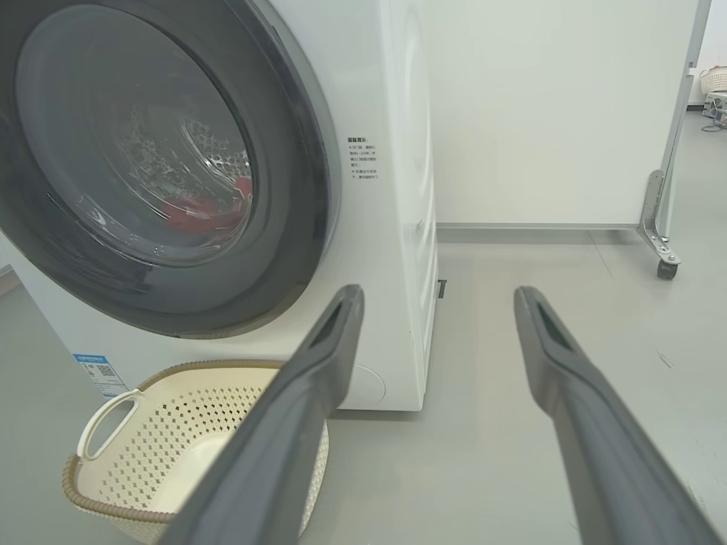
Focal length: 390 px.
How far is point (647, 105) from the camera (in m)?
0.91
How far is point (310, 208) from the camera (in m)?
0.39
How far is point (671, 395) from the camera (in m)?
0.65
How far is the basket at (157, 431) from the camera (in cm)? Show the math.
Real size ≈ 22.3 cm
Endpoints: (99, 515), (208, 361)
Size in the image = √((208 - 99)² + (515 - 361)²) = 189 px
Distance from the camera = focal length × real size / size in the image = 390 × 22.3 / 189 = 46.0 cm
